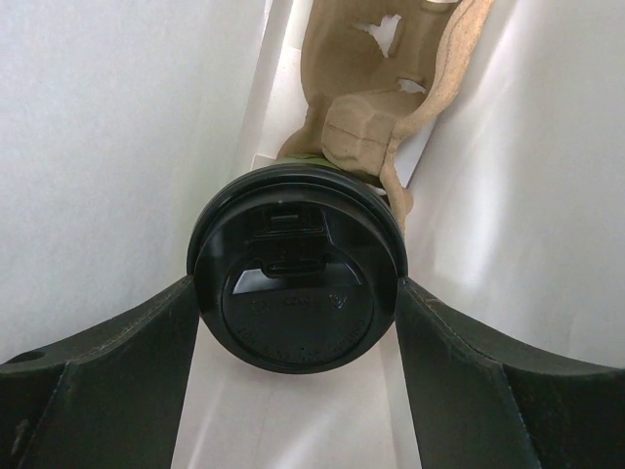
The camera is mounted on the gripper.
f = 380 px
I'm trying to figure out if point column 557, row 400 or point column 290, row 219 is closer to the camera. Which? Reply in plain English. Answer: It looks like point column 557, row 400 is nearer.
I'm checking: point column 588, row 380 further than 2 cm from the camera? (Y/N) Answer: Y
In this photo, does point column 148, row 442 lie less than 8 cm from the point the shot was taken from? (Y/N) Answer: N
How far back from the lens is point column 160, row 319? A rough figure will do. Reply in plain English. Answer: The depth is 11 cm.
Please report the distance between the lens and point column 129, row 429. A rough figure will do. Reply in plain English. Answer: Approximately 9 cm.
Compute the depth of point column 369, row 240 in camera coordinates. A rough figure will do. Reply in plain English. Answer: I'd say 13 cm.
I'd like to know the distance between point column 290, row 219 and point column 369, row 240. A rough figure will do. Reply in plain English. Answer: It's about 3 cm.
